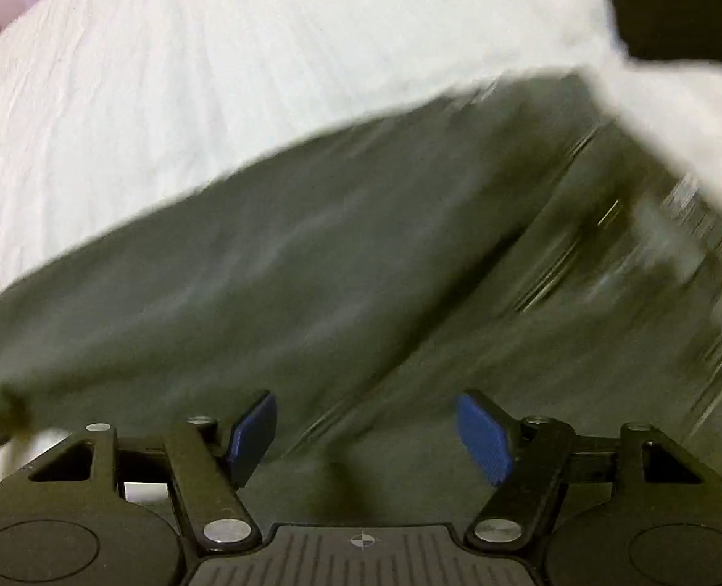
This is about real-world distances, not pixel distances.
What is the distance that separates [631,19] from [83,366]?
512 mm

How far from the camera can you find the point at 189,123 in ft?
1.239

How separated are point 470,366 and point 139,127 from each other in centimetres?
38.1

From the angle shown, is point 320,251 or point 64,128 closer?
point 320,251

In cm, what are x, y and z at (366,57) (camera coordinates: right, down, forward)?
(0.5, -19.9, 35.3)

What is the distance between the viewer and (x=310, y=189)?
0.986ft

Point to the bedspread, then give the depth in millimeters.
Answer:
(271, 45), 396 millimeters

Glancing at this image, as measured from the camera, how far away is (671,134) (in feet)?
0.804

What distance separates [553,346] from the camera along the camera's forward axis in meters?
0.211

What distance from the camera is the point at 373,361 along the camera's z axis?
0.766ft

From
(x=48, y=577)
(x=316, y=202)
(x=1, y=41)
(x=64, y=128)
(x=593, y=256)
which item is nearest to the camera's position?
(x=48, y=577)

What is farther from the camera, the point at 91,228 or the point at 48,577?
the point at 91,228

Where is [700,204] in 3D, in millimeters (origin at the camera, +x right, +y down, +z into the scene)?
(206, -52, 219)

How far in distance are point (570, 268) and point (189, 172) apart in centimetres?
29.1

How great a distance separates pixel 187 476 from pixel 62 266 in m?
0.349

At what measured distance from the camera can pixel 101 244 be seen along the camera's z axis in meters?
0.333

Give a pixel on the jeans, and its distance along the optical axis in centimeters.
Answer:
[363,280], 25.1 centimeters

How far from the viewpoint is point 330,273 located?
0.261m

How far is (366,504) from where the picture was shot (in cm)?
17.4
